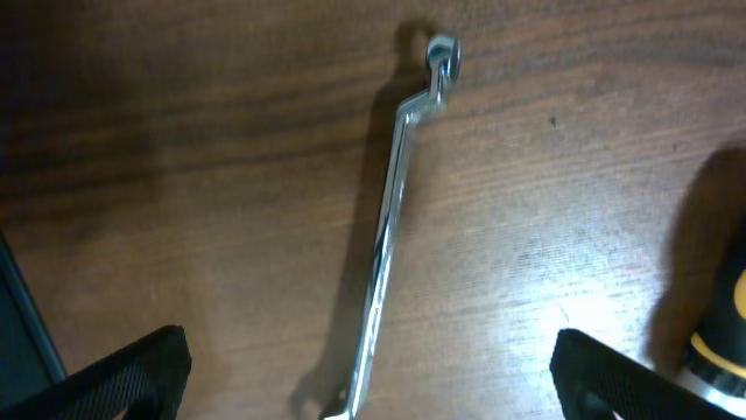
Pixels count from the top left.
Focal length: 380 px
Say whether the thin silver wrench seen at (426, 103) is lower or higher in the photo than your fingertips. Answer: Higher.
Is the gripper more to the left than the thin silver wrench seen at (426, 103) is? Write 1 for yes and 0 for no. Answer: 1
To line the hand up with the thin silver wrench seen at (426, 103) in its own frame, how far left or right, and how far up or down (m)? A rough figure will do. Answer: Right by 0.02 meters, up by 0.05 meters.
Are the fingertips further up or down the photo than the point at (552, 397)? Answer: Up.
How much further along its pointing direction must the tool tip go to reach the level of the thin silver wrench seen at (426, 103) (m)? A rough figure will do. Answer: About 0.06 meters.
